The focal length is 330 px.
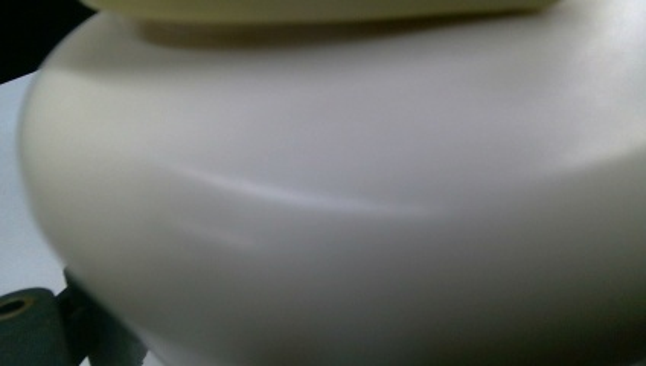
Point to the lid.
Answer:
(323, 8)

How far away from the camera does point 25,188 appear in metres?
0.20

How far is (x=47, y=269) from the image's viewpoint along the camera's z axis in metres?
0.15

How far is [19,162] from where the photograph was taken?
220mm
